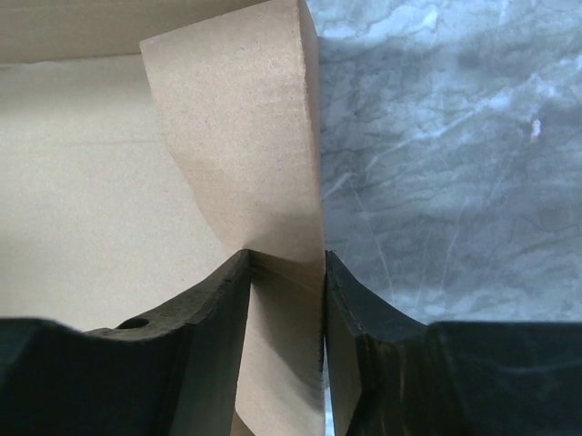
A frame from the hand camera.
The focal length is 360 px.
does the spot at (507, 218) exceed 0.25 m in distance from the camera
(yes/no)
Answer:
No.
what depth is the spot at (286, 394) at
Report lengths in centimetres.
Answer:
14.8 cm.
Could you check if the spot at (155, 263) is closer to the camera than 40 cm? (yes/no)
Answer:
Yes.
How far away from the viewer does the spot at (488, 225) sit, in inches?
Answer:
6.6 in.
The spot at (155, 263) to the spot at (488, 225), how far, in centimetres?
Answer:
17.1 cm.
